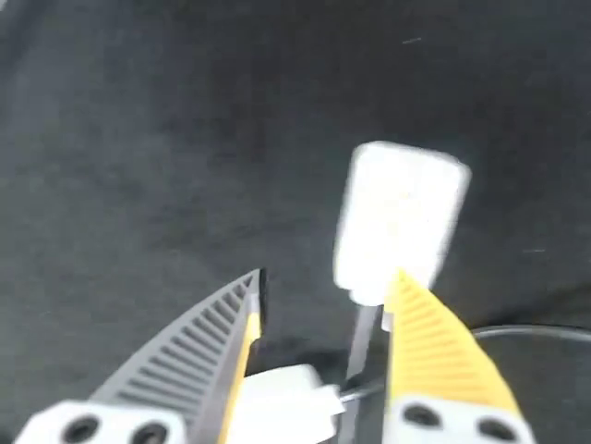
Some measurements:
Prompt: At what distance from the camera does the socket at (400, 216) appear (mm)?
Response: 150mm.

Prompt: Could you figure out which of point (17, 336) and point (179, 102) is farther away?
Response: Point (17, 336).

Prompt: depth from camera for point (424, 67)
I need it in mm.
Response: 138mm.

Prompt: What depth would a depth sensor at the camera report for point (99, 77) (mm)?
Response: 143mm.

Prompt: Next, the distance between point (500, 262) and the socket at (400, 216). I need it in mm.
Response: 47mm.

